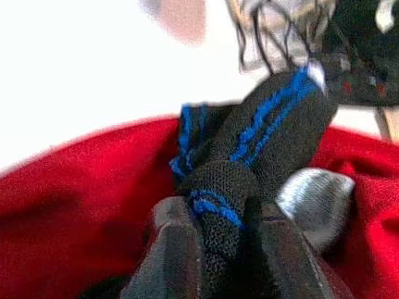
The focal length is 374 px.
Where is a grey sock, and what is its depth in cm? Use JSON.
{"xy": [314, 206], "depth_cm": 10.8}
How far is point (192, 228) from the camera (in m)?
0.071
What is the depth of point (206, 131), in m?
0.126
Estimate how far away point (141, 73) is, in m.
0.363
